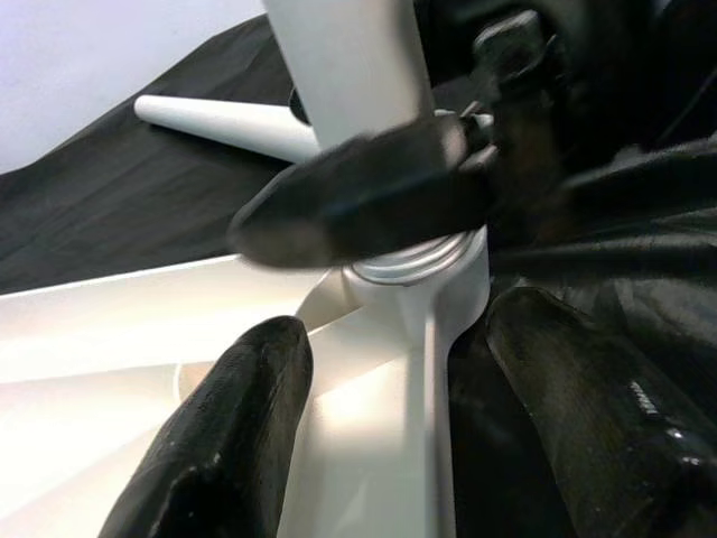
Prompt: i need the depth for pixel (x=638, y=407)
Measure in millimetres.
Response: 61

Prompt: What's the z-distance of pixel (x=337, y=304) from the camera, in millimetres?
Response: 150

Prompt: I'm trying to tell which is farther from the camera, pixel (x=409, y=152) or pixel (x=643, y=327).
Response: pixel (x=643, y=327)

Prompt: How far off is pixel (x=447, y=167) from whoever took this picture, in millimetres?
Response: 81

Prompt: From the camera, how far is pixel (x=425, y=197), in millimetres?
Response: 82

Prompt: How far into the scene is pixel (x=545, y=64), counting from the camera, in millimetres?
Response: 81

